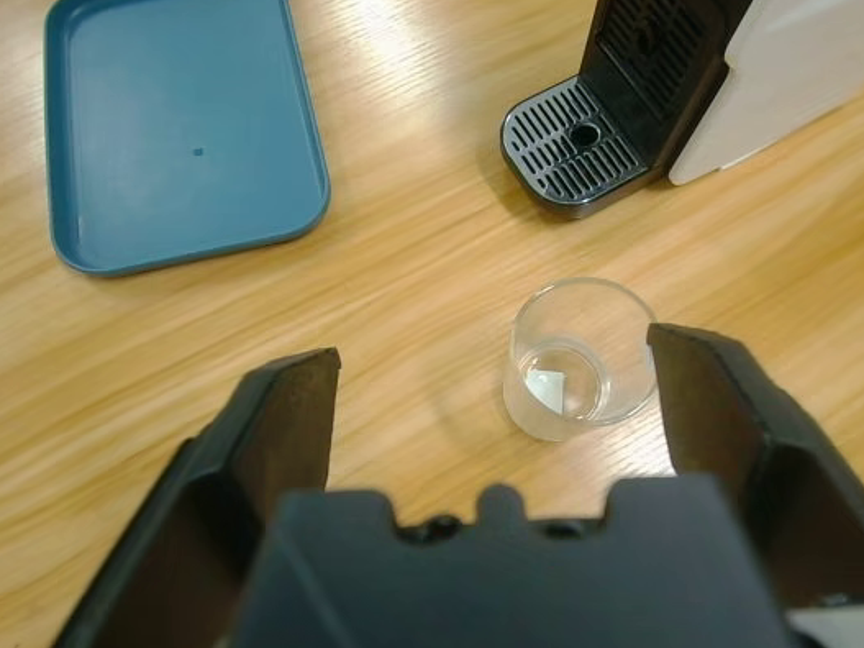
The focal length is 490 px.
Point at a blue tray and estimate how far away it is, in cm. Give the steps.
Position in the image: (181, 112)
Edges: (45, 141), (307, 86)
Span in pixels = √((307 - 45)² + (141 - 86)²) = 268 px
Actual span ≈ 17.3 cm
Depth = focal length × actual span / span in pixels = 490 × 17.3 / 268 = 31.6 cm
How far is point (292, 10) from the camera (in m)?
0.35
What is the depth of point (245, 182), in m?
0.32
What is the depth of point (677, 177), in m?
0.32
